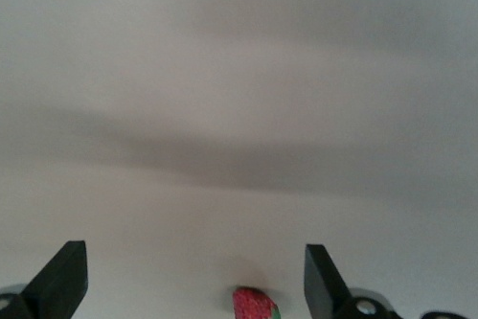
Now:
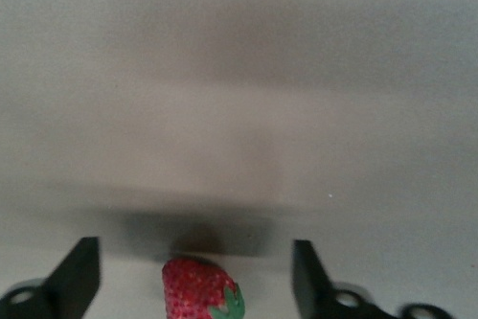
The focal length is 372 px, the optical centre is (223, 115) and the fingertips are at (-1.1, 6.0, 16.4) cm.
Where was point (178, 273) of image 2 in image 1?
[243, 298]
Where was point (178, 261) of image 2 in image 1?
[242, 291]
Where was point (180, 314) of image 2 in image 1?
out of view
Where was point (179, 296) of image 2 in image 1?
[245, 312]
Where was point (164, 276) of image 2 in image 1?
[234, 299]
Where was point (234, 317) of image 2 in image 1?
out of view
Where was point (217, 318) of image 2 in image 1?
out of view
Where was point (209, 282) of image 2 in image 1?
[262, 304]
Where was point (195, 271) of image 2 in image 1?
[253, 297]
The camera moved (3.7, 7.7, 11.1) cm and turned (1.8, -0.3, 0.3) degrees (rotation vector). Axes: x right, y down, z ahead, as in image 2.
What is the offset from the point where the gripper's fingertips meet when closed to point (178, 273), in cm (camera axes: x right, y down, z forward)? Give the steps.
Same point in image 1: (243, 298)
Lens distortion: small
Without the rotation = (243, 298) rotated by (-1.8, 0.3, -0.3) degrees = (246, 313)
Disparity in x = 246 - 178 = 68 px
Pixels from centre = 246 - 223 = 23 px
Depth = (focal length × move right - pixels from centre × move ahead) / disparity = (372 × 3.7 - 23 × 11.1) / 68 = (1376.4 - 255.3) / 68 = 1121.1 / 68 = 16.5 cm
Right of the camera = (x - centre x) × depth / focal length = (178 - 223) × 16.5 / 372 = -2.0 cm
Down from the camera = (y - centre y) × depth / focal length = (273 - 115) × 16.5 / 372 = 7.0 cm
Offset = (right, down, depth) - fingertips = (-2.0, 7.0, 16.5) - (-1.1, 6.0, 16.4) = (-0.9, 1.0, 0.1) cm
Between the fingers? maybe
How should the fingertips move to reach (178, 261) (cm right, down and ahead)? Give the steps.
Same point in image 1: (242, 291)
Lens distortion: small
Without the rotation = (242, 291) rotated by (-1.8, 0.3, -0.3) degrees = (245, 305)
Disparity in x = 245 - 178 = 67 px
Pixels from centre = 245 - 223 = 22 px
Depth = (focal length × move right - pixels from centre × move ahead) / disparity = (372 × 3.7 - 22 × 11.1) / 67 = (1376.4 - 244.2) / 67 = 1132.2 / 67 = 16.9 cm
Right of the camera = (x - centre x) × depth / focal length = (178 - 223) × 16.9 / 372 = -2.0 cm
Down from the camera = (y - centre y) × depth / focal length = (261 - 115) × 16.9 / 372 = 6.6 cm
Offset = (right, down, depth) - fingertips = (-2.0, 6.6, 16.9) - (-1.1, 6.0, 16.4) = (-0.9, 0.6, 0.5) cm
Between the fingers? maybe
